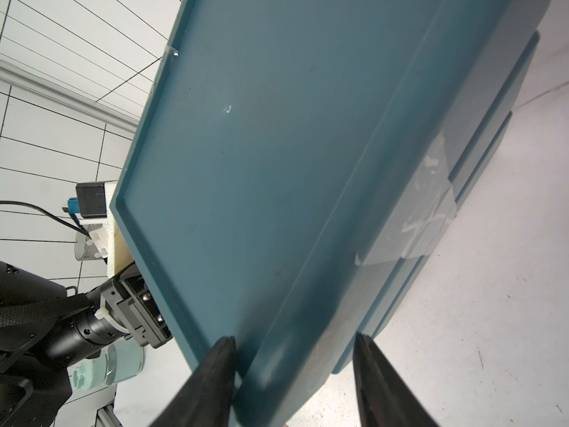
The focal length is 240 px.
Q1. need distance the surface at [225, 80] to the surface at [31, 78]
In cm, please.
A1. 68.2 centimetres

Q2. Depth of the surface at [251, 82] from the viewer? In cm, please.
A2. 11.1 centimetres

Q3. What distance separates the surface at [104, 20] from the surface at [245, 336]? In cm, please.
A3. 47.8 centimetres

